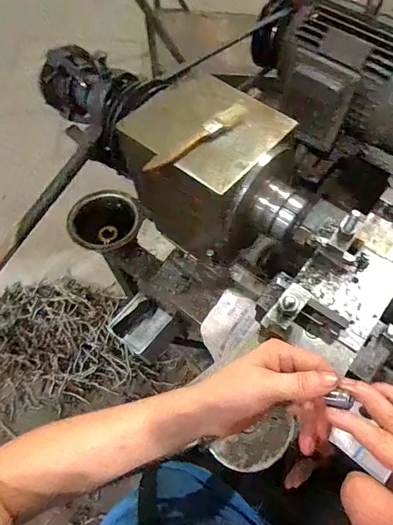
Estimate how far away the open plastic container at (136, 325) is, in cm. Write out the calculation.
Opposite edges: (155, 303), (123, 344)
Real size parallel to the image plane ≈ 9.9 cm
Size in the image = sqrt((155 - 123)^2 + (344 - 303)^2) = 52 px
Focal length ≈ 360 px
Distance = focal length * real size / size in the image = 360 * 9.9 / 52 = 68.5 cm
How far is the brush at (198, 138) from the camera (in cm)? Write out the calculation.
Opposite edges: (142, 170), (246, 108)
Real size parallel to the image plane ≈ 14.6 cm
Size in the image = sqrt((246 - 142)^2 + (170 - 108)^2) = 121 px
Distance = focal length * real size / size in the image = 360 * 14.6 / 121 = 43.4 cm
